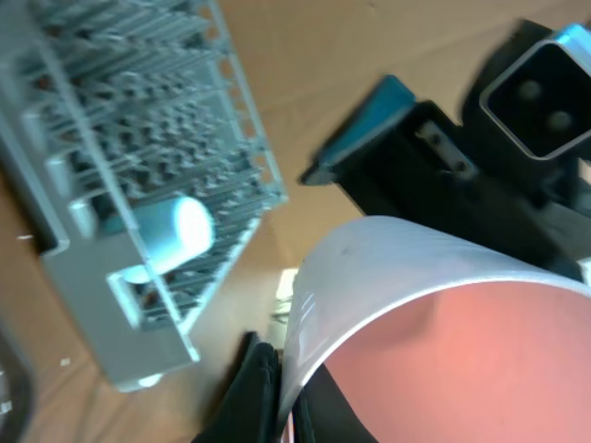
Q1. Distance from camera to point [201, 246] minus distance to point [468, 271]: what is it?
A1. The depth of point [201, 246] minus the depth of point [468, 271] comes out to 0.307 m.

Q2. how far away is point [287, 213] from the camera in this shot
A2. The distance between the lens and point [287, 213] is 1.001 m.

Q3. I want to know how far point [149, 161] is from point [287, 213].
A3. Measured in 3D, the distance from point [149, 161] to point [287, 213] is 0.505 m.

